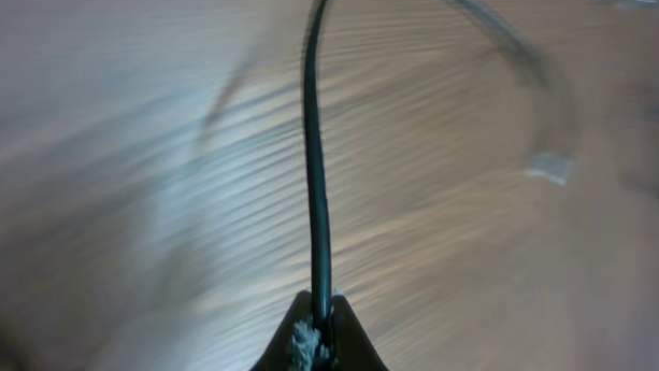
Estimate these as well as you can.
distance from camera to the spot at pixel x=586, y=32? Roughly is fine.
Roughly 43 cm

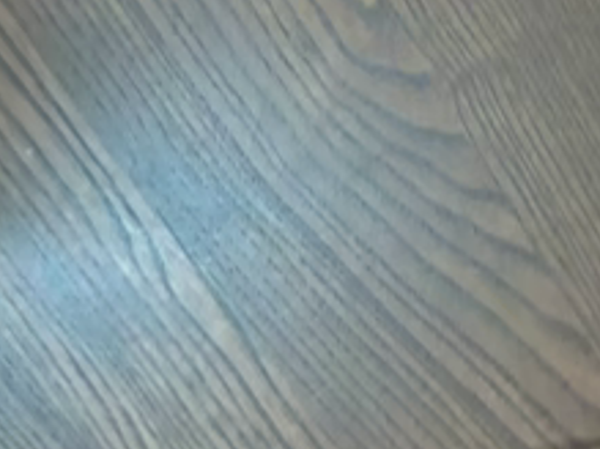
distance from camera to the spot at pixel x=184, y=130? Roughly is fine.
Roughly 32 cm

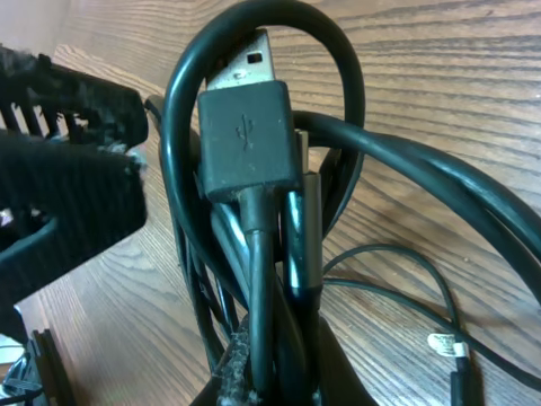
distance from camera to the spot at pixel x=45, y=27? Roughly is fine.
Roughly 73 cm

